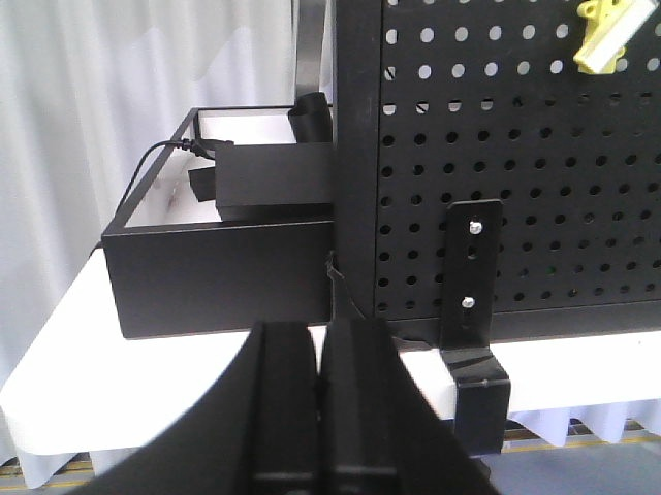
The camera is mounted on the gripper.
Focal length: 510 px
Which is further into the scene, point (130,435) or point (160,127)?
point (160,127)
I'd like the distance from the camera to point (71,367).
0.300 meters
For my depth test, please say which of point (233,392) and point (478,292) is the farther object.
point (478,292)
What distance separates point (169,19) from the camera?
0.910 meters
